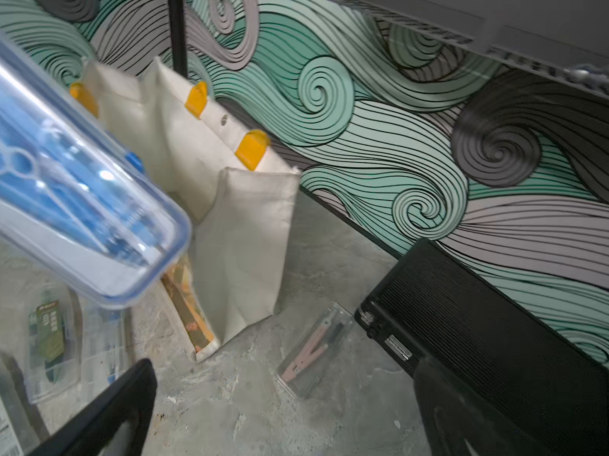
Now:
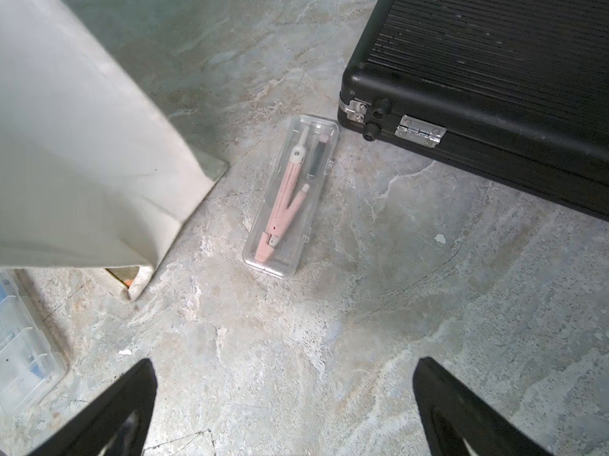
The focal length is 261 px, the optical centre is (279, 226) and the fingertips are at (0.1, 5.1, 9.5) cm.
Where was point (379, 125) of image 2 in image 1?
[377, 332]
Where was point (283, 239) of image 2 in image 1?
[303, 372]
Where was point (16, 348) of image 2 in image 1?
[107, 357]
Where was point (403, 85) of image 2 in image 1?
[395, 319]
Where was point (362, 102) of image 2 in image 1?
[371, 315]
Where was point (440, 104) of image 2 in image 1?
[412, 339]
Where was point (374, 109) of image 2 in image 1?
[377, 323]
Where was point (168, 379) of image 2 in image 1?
[193, 436]
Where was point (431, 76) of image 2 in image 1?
[410, 323]
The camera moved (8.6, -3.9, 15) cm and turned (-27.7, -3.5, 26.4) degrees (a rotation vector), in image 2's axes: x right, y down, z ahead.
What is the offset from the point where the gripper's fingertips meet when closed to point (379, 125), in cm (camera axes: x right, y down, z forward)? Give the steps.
Match in image 1: (377, 332)
Lens distortion: small, but non-square pixels can throw off triangulation
Depth by eye ≈ 22.2 cm
Right of the camera ≈ 8.5 cm
Down from the camera ≈ -8.0 cm
Offset = (right, down, depth) - fingertips = (8.5, -8.0, 22.2) - (0.1, 5.1, 9.5) = (8.4, -13.1, 12.7) cm
Between the fingers? no
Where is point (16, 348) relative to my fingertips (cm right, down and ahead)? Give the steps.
Match in image 1: (107, 357)
Lens distortion: small
Corrected for the turn = (107, 357) rotated by (27.7, 3.5, -26.4) degrees = (189, 270)
Parallax in x = 189 - 16 = 173 px
Pixels from centre = 189 - 279 = -90 px
Depth = (focal length · move right - pixels from centre · move ahead) / parallax = (261 · 8.6 - (-90) · 15) / 173 = (2244.6 - (-1350)) / 173 = 3594.6 / 173 = 20.8 cm
Right of the camera ≈ -21.2 cm
Down from the camera ≈ 9.1 cm
Offset = (right, down, depth) - fingertips = (-21.2, 9.1, 20.8) - (0.1, 5.1, 9.5) = (-21.3, 4.0, 11.3) cm
Between the fingers? no
